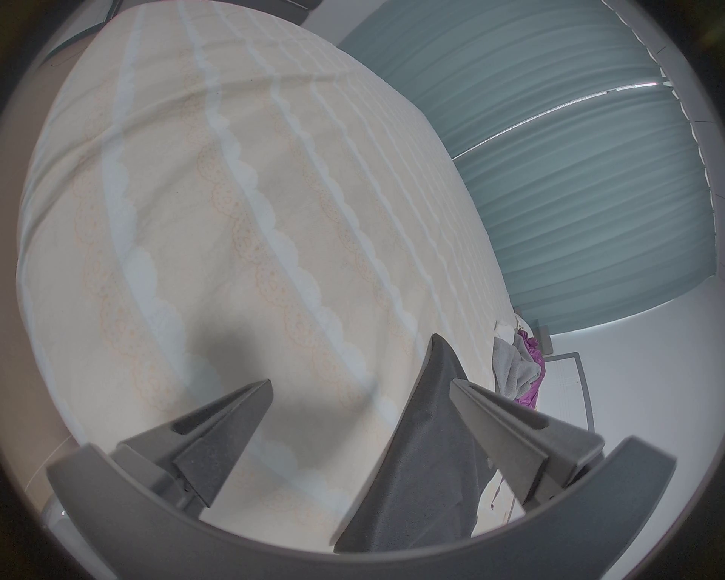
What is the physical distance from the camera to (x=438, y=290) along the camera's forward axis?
259 mm

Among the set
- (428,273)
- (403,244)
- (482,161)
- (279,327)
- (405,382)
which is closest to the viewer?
(279,327)

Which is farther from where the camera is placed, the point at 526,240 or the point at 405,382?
the point at 526,240

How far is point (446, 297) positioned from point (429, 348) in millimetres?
98

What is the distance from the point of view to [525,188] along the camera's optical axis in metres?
1.029

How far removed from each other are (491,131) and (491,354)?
150.4 cm

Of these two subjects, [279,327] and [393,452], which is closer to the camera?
[279,327]

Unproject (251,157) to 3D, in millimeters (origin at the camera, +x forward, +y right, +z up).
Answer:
(110, -78, 94)

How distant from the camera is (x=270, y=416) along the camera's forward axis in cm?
8.4

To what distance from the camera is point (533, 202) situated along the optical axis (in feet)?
3.381

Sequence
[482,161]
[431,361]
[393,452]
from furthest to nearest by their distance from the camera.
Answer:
1. [482,161]
2. [431,361]
3. [393,452]

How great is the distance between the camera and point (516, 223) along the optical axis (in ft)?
3.849

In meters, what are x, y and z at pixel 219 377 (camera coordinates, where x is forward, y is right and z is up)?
(0.074, -0.066, -0.040)

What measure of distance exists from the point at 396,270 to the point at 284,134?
16.6 centimetres

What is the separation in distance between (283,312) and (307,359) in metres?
0.031

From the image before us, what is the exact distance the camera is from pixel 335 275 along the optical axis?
0.142m

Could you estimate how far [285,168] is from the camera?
130mm

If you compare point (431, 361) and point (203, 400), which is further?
point (431, 361)

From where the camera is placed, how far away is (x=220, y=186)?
3.65 inches

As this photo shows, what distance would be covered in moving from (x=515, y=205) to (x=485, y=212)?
0.228 m

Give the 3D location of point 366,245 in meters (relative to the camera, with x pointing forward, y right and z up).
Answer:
(0.176, 0.004, 0.041)

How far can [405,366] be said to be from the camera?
16.9 cm

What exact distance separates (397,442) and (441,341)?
0.123 m
